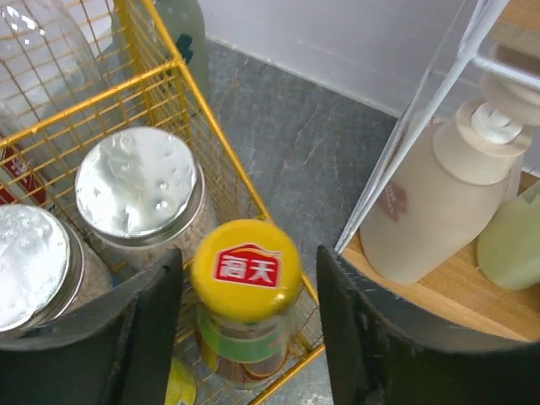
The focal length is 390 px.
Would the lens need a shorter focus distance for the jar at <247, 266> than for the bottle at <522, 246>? Yes.
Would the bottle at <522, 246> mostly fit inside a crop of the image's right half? Yes.
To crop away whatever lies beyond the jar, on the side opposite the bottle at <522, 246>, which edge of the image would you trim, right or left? Left.
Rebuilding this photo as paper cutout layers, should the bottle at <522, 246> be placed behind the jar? Yes.
